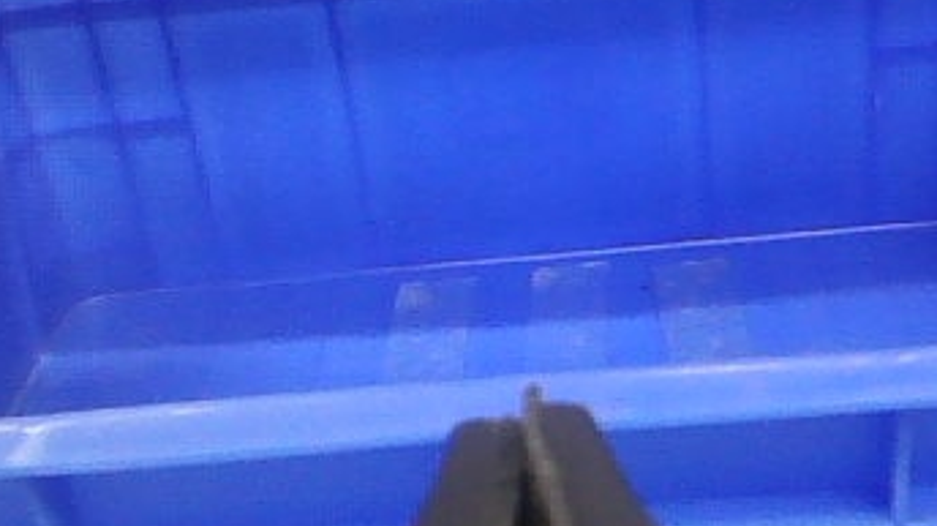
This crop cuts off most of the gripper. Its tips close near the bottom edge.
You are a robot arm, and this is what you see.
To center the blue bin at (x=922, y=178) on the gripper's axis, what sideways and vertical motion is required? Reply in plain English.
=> The sideways and vertical offset from the gripper's axis to the blue bin at (x=922, y=178) is 16.4 cm right and 12.4 cm down.
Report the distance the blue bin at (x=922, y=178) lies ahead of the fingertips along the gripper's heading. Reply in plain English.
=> To be level with the blue bin at (x=922, y=178), the gripper must still advance 38.5 cm.
